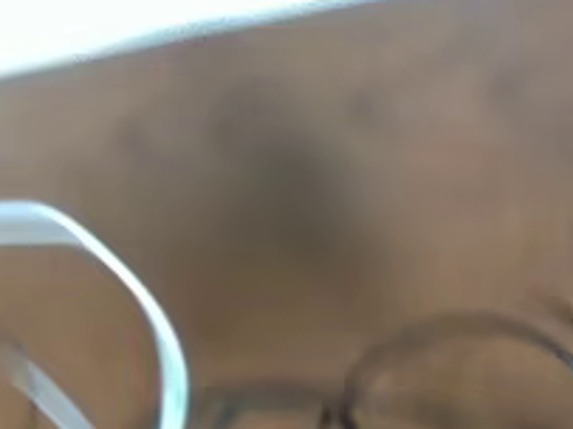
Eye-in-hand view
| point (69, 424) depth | 595mm. |
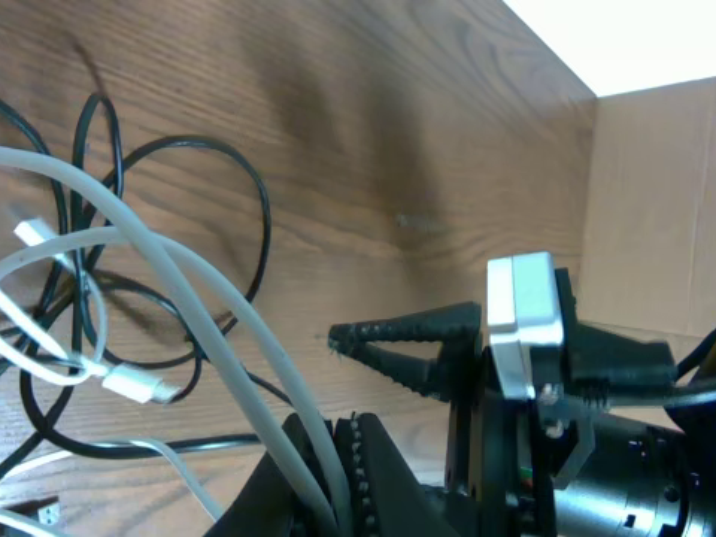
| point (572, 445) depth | 195mm. |
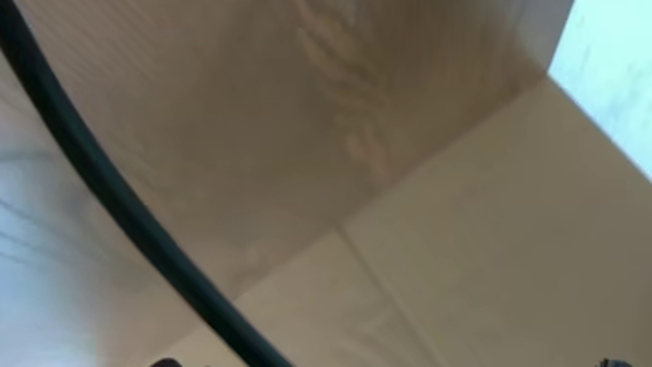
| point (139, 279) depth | 643mm. |
